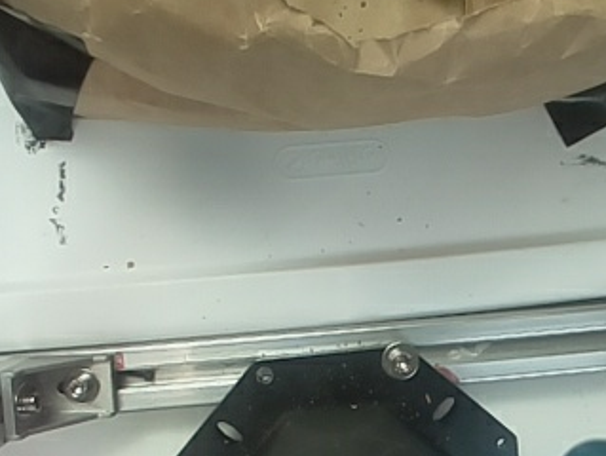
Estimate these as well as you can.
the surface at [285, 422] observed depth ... 26.3 cm
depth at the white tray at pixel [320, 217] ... 28.7 cm
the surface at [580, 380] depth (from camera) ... 28.5 cm
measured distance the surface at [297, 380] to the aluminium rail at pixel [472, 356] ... 8.0 cm
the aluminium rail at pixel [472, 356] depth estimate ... 28.3 cm
